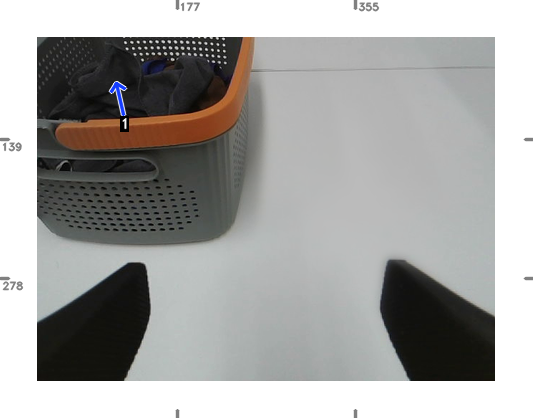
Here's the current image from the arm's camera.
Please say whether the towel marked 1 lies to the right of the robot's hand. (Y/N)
N
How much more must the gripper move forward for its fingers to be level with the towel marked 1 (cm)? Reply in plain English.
Moving straight along its axis, the tool tip reaches the level of the towel marked 1 after 37.9 cm.
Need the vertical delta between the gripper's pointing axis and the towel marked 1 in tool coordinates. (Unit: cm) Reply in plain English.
In the tool frame, the up-or-down offset from the tool line to the towel marked 1 is 4.1 cm up.
